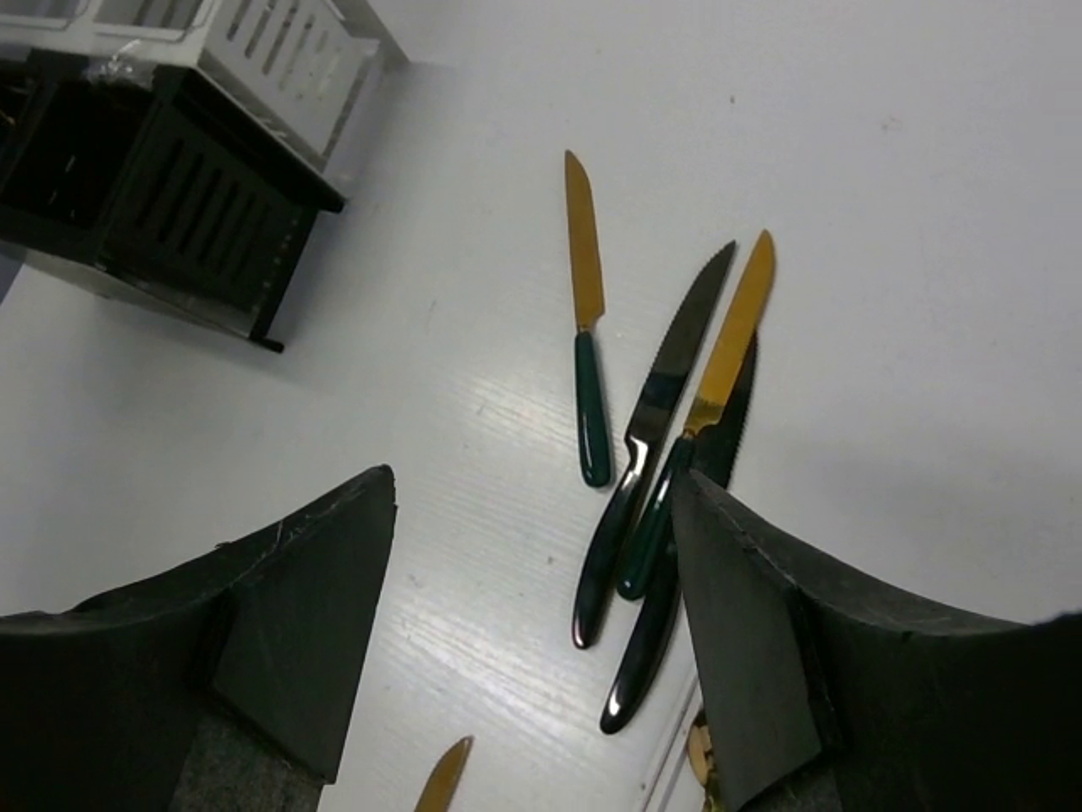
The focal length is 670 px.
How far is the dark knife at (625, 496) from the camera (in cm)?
33.6
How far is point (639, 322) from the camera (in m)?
0.35
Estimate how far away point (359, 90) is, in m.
0.43
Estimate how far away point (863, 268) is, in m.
0.32
